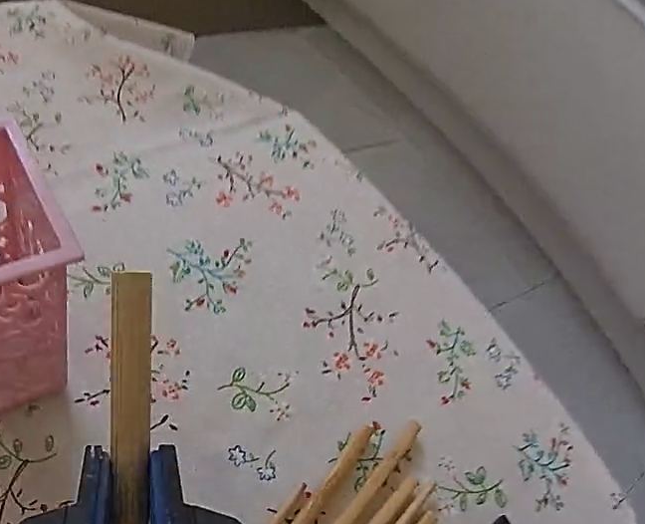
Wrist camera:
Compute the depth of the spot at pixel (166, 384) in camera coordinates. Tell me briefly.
Somewhere near 27.5 cm.
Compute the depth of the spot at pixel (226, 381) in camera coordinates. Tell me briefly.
Somewhere near 28.8 cm.
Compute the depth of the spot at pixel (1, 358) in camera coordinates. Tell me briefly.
Somewhere near 20.7 cm.
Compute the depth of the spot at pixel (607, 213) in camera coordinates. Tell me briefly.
Somewhere near 75.5 cm.
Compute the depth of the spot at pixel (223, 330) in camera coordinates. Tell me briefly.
Somewhere near 30.5 cm.
